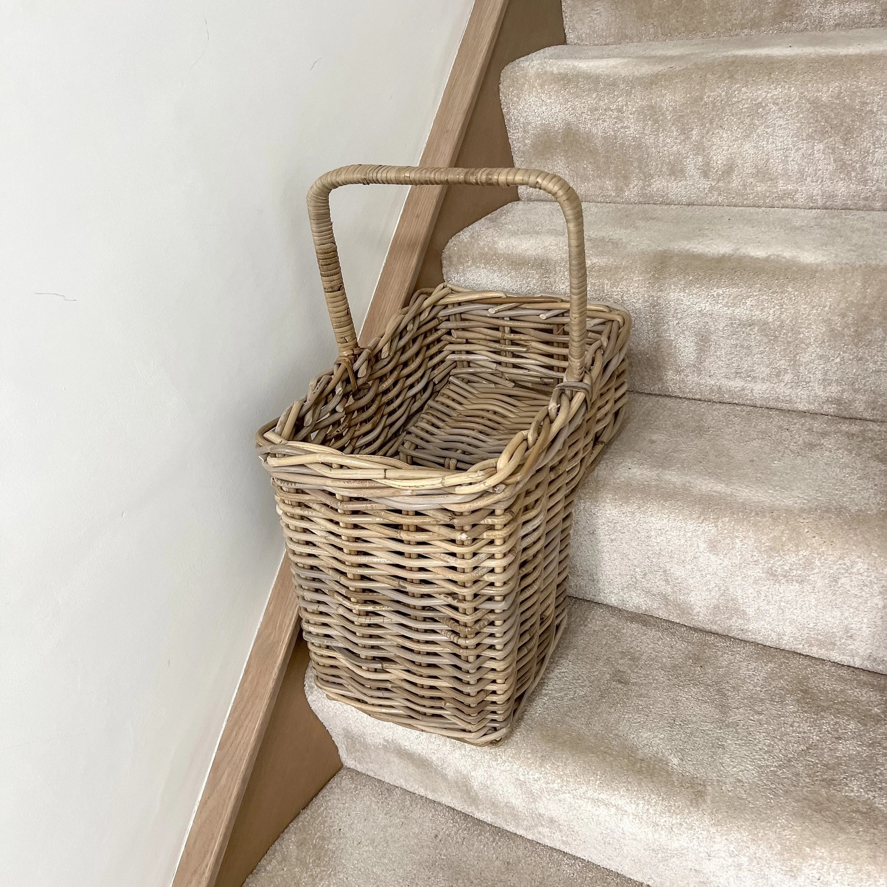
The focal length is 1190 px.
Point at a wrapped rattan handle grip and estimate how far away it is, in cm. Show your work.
Location: (443, 178)
Edge pixels: (310, 221), (585, 253)
Size in pixels = √((585 − 310)² + (253 − 221)²) = 277 px
Real size ≈ 22.7 cm
Depth = focal length × real size / size in pixels = 1190 × 22.7 / 277 = 97.5 cm
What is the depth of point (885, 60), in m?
1.125
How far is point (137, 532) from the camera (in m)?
0.952
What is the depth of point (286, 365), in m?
1.090
